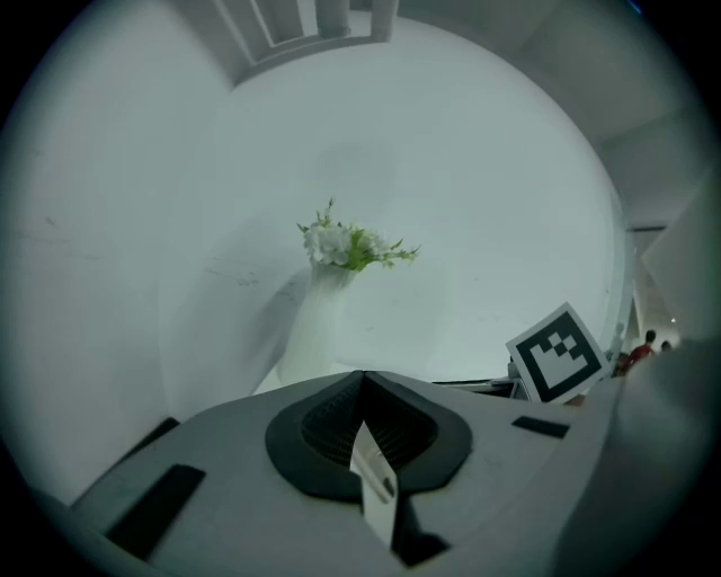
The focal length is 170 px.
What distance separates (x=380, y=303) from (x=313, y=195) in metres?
0.32

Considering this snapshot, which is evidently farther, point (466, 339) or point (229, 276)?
point (466, 339)

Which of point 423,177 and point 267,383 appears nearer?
point 267,383

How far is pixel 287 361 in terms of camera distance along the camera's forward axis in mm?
263

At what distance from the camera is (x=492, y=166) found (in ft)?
1.29

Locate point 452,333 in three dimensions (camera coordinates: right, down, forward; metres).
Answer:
(0.256, 0.130, 0.439)

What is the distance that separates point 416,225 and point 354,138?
0.30 m

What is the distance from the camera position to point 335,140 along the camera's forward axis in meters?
0.38

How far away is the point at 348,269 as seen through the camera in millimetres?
247

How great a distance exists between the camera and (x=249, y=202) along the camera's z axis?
15.11 inches

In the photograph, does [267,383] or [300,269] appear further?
[300,269]

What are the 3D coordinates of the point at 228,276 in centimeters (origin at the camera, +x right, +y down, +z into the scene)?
(-36.7, -2.9, 39.6)

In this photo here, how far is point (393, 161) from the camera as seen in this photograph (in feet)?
1.27

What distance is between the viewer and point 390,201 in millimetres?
401

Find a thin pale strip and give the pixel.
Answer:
(373, 487)

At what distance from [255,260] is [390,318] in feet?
1.25

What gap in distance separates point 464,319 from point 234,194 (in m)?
0.74

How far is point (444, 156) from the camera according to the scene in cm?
38.9
